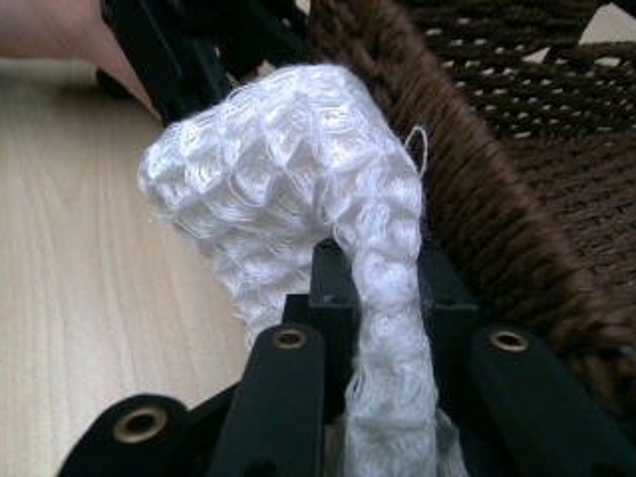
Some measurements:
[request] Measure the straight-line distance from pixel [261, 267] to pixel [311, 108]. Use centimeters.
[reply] 5.0 cm
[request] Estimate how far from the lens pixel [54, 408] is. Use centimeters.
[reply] 16.3 cm
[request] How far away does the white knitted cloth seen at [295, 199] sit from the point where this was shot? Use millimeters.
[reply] 99 mm
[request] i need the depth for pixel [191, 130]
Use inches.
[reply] 4.3 in
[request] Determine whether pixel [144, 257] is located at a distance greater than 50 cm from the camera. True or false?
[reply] false
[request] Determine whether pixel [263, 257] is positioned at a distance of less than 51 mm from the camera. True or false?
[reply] false
